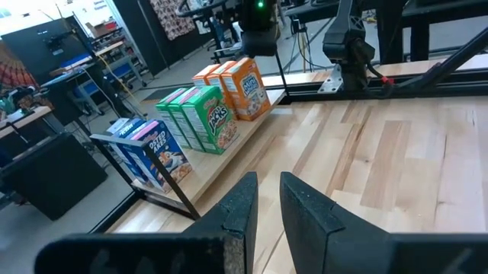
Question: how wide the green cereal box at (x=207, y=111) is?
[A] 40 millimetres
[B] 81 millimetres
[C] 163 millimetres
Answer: B

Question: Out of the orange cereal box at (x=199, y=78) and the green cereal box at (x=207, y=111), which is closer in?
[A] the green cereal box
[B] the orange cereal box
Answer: A

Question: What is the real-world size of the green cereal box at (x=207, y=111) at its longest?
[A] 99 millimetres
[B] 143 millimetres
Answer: B

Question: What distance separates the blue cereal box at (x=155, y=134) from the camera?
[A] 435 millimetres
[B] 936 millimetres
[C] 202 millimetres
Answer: A

